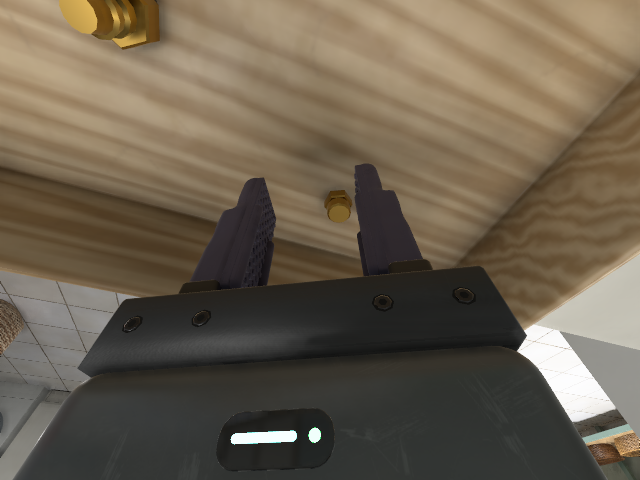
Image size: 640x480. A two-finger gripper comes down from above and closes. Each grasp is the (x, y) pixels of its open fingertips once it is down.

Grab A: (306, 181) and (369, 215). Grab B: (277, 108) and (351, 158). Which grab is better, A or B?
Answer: A

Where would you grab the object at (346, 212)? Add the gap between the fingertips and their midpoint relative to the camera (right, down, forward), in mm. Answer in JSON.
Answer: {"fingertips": [[311, 203], [364, 198]], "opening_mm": 42, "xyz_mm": [14, -30, 214]}

